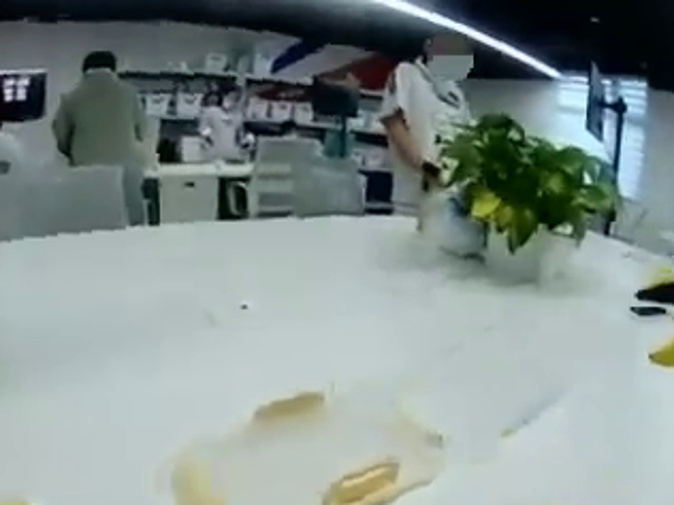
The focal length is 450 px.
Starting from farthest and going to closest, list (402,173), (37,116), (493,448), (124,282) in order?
(37,116) → (402,173) → (124,282) → (493,448)

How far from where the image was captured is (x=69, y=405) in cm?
33.0

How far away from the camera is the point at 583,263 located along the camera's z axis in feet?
3.75

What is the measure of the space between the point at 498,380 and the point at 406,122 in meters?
1.44

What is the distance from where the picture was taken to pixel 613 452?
1.070 feet

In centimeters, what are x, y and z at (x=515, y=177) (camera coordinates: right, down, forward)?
(33.6, -14.6, 79.8)

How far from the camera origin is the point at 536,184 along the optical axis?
78.9cm

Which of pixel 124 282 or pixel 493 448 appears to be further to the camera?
pixel 124 282

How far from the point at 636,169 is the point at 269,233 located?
5.29 m

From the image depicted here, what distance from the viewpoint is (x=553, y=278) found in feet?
2.68

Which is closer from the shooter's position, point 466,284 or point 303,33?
point 466,284

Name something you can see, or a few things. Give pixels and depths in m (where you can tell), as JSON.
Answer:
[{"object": "white table", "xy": [105, 354], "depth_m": 0.429}, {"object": "clear plastic food container", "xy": [301, 478]}, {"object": "potted plant", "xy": [523, 188], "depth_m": 0.793}]

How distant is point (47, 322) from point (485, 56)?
674.0 centimetres

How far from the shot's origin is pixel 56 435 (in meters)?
0.29

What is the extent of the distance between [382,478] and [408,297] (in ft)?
1.49

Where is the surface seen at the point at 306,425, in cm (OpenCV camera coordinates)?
(-2.3, 13.7, 34.0)

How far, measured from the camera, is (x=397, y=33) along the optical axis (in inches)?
219.95

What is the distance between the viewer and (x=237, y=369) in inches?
17.10
